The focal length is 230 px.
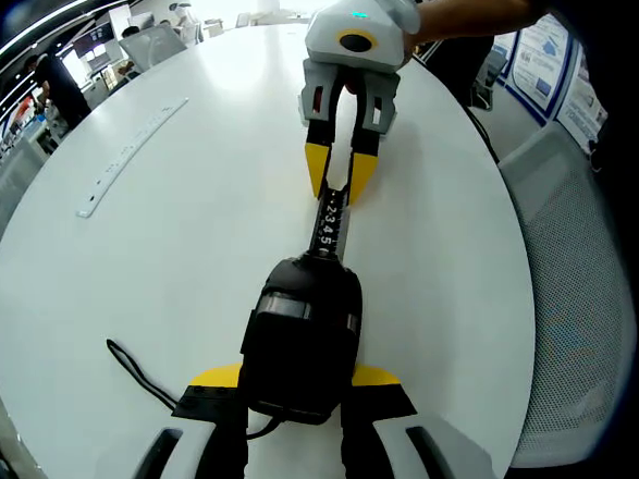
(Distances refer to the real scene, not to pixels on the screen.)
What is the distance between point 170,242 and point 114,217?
11.4 centimetres

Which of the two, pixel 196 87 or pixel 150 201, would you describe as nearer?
pixel 150 201

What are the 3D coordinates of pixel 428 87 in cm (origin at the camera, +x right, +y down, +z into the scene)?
(26.9, -37.2, 42.9)

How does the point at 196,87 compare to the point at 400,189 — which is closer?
the point at 400,189

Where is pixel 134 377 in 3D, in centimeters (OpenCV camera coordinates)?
(-15.3, 11.3, 12.0)

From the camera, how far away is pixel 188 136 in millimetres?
276

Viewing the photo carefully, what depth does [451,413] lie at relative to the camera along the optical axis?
0.408ft

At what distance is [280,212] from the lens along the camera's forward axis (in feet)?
0.687

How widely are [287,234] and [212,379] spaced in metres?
0.136

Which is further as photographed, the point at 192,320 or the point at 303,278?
the point at 192,320

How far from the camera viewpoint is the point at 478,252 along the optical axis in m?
0.201

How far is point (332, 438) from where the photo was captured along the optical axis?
0.387 feet

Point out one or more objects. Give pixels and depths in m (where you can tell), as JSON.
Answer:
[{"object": "grey mesh chair", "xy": [578, 292]}, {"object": "case", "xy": [300, 339], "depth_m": 0.074}]

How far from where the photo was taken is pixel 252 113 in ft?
0.992

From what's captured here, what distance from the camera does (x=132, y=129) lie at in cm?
31.0

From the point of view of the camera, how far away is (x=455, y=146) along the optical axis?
0.965ft

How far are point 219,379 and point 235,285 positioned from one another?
0.323 ft

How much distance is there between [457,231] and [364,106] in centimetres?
15.3
